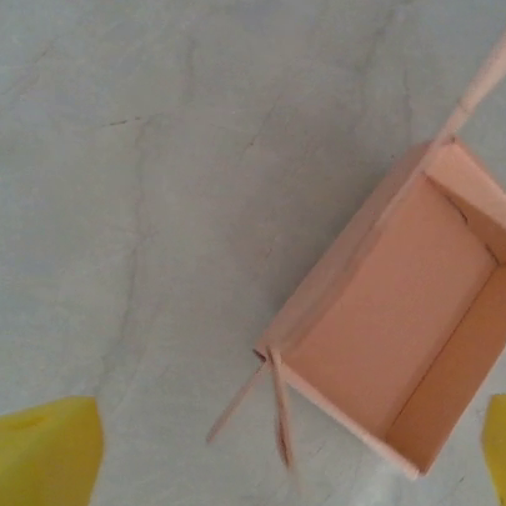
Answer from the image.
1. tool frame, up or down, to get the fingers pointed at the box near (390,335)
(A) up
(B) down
(B)
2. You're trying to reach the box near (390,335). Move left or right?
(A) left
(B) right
(B)
